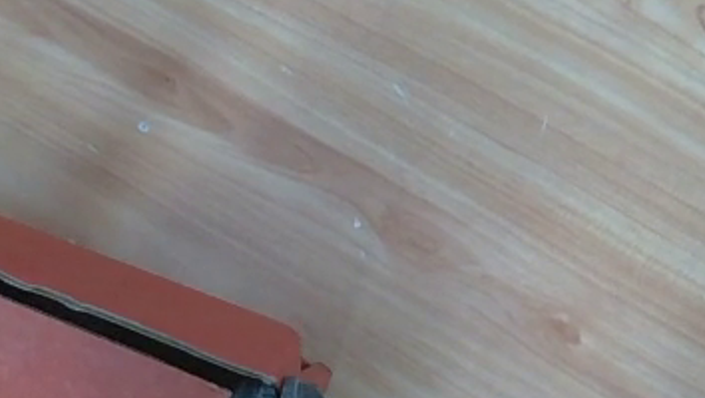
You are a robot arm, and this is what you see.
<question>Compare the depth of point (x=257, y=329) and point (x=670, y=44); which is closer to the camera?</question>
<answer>The closer one is point (x=257, y=329).</answer>
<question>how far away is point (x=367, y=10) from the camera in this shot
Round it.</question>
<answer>26 centimetres.</answer>
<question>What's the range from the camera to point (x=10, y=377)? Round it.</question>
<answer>Somewhere near 16 centimetres.</answer>
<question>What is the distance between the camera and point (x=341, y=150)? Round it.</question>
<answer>Roughly 25 centimetres from the viewpoint.</answer>
